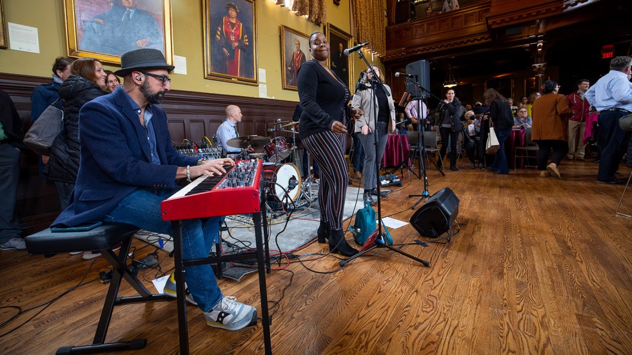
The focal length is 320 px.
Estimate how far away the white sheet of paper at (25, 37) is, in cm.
304.5
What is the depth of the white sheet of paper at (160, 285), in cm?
211.7
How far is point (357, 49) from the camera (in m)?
2.113
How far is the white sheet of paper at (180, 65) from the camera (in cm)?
441.8
